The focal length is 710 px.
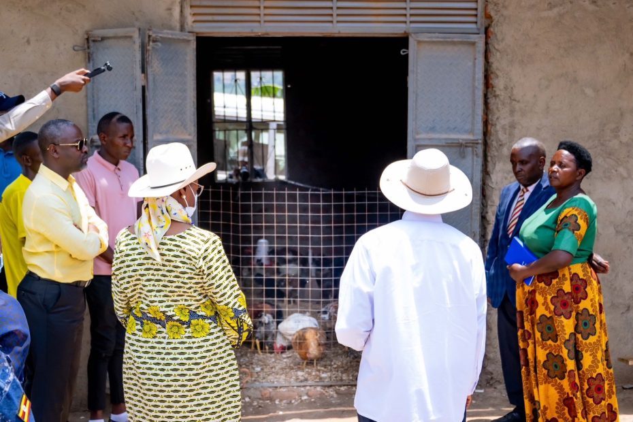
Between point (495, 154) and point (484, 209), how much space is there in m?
0.41

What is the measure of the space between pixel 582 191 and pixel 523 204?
412 mm

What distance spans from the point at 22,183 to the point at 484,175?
3135 mm

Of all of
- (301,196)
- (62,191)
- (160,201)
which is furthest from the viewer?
(301,196)

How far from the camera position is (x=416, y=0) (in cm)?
509

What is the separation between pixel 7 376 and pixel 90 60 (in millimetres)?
3420

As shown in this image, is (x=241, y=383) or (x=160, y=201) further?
(x=241, y=383)

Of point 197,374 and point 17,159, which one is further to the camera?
point 17,159

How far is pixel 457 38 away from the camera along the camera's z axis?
5.02 m

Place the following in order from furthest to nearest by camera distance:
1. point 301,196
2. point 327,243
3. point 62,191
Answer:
1. point 301,196
2. point 327,243
3. point 62,191

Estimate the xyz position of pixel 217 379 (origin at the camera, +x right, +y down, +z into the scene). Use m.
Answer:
(-0.43, 0.73, 3.09)

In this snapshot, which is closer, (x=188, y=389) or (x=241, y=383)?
(x=188, y=389)

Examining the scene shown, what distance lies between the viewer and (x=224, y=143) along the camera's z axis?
1287cm

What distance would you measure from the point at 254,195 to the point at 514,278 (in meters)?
7.70

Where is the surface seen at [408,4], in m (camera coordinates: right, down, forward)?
(0.66, -1.47, 5.07)

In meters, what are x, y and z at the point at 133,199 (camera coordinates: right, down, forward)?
(-1.17, -0.08, 4.56)

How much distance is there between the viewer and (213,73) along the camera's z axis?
12383 mm

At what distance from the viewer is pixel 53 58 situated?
489 centimetres

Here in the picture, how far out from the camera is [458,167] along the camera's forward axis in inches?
201

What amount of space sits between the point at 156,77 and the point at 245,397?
242cm

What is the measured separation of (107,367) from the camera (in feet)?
15.2

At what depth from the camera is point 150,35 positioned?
4.80 meters

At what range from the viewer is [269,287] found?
6.22m
